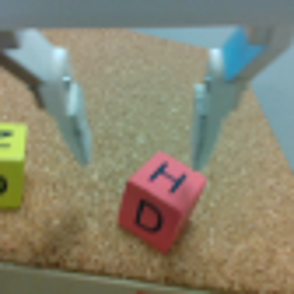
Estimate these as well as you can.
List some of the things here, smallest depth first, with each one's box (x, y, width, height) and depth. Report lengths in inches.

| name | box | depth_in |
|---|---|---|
| red letter cube | [119, 150, 87, 102] | 7.4 |
| yellow letter cube | [0, 122, 28, 88] | 8.0 |

